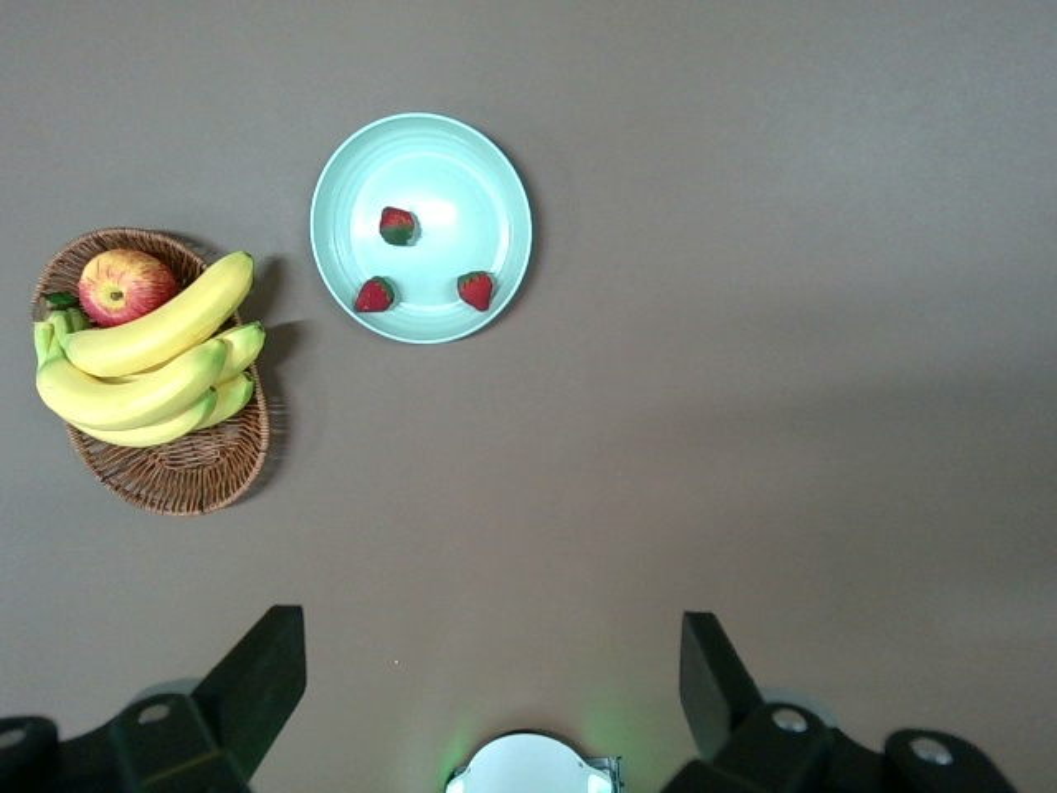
Straight-line distance, the small red strawberry seen at [474, 284] to the plate seen at [423, 164]: 11.7 centimetres.
